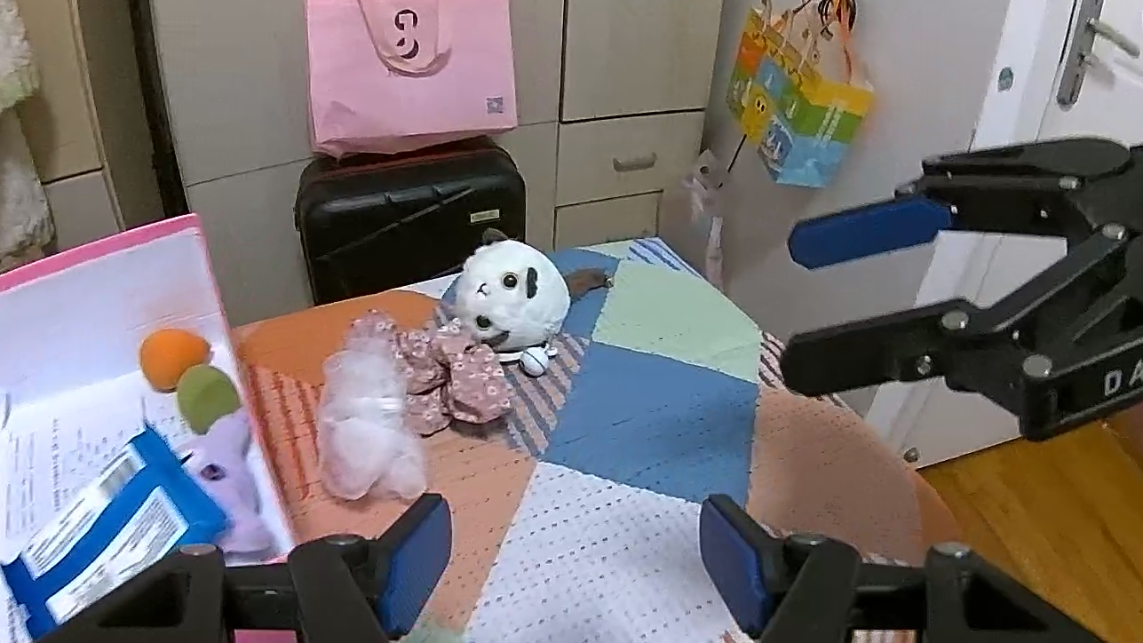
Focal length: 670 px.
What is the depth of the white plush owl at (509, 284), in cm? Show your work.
Actual size ≈ 7.6 cm
Opposite edges: (471, 256), (562, 323)
Size in pixels = √((562 - 471)² + (323 - 256)²) = 113 px
Distance from the camera = focal length × actual size / size in pixels = 670 × 7.6 / 113 = 45.1 cm
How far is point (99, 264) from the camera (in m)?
0.349
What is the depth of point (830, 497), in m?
0.371
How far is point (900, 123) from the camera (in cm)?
84.9
